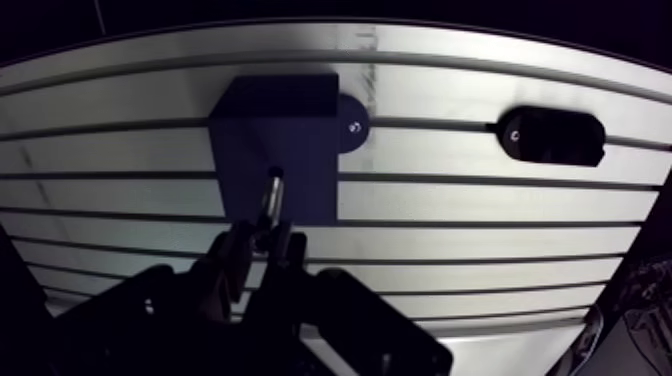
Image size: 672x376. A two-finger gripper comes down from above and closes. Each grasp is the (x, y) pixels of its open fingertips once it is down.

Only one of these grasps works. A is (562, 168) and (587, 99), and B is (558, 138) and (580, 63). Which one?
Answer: A

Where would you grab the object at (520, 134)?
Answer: [[545, 171], [570, 94]]

